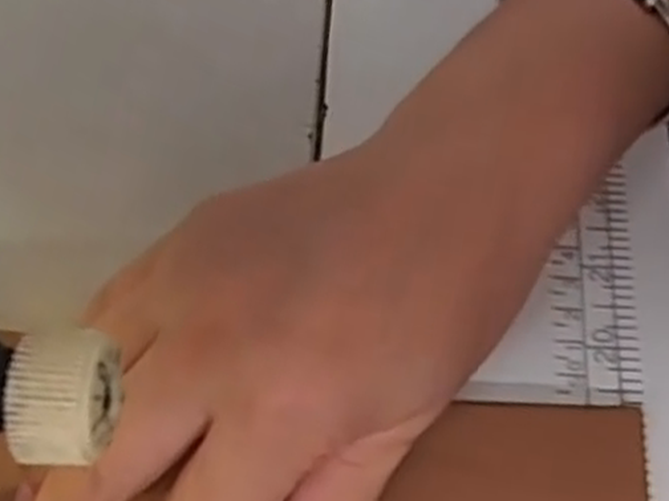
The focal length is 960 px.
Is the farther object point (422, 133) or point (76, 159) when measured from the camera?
point (76, 159)

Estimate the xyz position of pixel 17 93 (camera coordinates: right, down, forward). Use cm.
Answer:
(-10.6, -5.3, 32.1)

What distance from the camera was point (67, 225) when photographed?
0.985 ft

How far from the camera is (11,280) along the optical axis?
28.7 centimetres

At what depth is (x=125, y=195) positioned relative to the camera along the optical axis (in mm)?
306

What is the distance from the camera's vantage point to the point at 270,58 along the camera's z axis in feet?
1.07

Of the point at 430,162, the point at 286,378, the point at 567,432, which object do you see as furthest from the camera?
the point at 567,432

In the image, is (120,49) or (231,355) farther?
(120,49)

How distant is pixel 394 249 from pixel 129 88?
145 mm

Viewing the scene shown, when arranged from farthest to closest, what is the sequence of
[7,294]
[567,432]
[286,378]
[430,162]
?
[7,294] > [567,432] > [430,162] > [286,378]

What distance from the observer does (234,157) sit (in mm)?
314

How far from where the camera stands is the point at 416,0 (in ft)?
1.09

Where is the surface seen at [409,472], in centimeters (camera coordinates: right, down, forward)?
(2.0, 5.8, 25.2)

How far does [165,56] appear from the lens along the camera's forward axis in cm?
32.8

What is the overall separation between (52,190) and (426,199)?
0.14 m

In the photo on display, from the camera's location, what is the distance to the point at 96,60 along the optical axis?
1.077ft

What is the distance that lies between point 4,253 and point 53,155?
0.130ft

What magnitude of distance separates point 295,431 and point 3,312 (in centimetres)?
12.1

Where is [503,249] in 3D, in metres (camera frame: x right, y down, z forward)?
(0.041, 0.000, 0.230)

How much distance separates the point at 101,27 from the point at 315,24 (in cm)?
7.5

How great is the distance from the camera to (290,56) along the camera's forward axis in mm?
325
